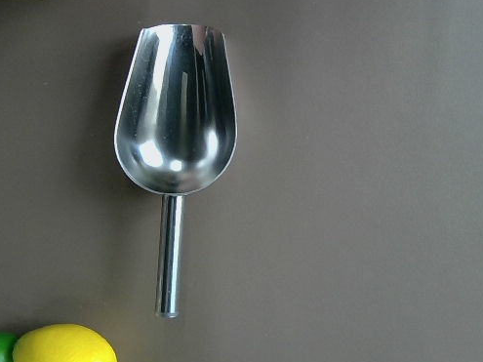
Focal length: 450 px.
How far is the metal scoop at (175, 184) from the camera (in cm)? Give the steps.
True span ≈ 23.7 cm
Opposite edges: (175, 24), (175, 316)
Apparent span = 316 − 24 = 292 px
Distance from the camera = focal length × true span / apparent span = 450 × 23.7 / 292 = 36.5 cm
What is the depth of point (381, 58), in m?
0.382
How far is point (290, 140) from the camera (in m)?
0.391
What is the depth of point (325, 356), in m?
0.401
